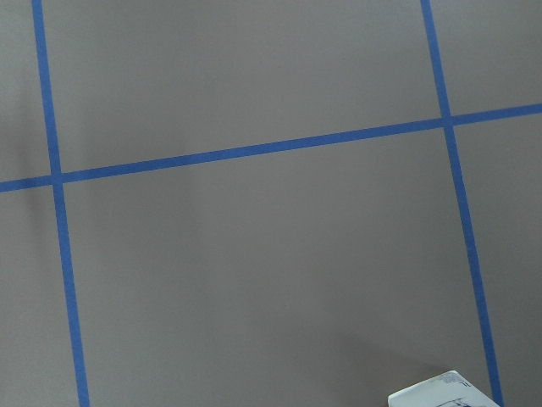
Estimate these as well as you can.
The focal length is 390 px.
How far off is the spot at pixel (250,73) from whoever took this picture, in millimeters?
roughly 402 millimetres
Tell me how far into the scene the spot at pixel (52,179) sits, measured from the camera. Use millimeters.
roughly 390 millimetres
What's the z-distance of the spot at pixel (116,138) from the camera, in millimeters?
roughly 395 millimetres
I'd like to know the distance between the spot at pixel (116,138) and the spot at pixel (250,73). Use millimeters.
roughly 150 millimetres
